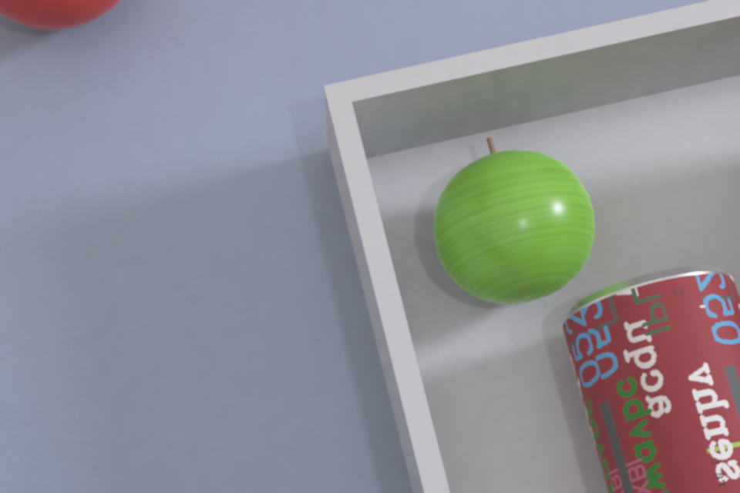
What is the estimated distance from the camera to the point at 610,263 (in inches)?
30.34

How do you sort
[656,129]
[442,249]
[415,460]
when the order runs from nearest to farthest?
[415,460]
[442,249]
[656,129]

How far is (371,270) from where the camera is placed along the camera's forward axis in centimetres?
69.5

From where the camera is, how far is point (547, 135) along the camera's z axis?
0.789 meters

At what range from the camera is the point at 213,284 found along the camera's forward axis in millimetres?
772

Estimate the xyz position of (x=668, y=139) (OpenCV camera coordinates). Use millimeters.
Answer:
(136, -49, 788)

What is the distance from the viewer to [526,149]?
78.7 centimetres

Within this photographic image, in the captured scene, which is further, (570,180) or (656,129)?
(656,129)

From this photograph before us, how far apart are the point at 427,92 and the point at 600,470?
0.587 feet

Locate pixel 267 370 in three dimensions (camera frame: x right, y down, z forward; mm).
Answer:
(-45, 54, 760)

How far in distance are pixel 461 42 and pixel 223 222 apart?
0.140 meters

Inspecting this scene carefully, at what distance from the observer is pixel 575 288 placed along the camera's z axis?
2.518 feet

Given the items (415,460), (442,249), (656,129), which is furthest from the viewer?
(656,129)

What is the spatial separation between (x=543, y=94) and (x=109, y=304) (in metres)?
0.214

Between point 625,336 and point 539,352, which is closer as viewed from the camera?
point 625,336

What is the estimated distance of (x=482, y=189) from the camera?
71.3 centimetres

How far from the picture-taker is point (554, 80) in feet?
2.455

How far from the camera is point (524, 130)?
2.591 ft

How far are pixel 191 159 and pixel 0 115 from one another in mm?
91

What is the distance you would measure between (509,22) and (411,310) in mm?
148

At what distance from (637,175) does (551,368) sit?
0.325ft

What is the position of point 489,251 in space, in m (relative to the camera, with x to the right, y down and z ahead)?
(0.049, 0.002, 0.710)
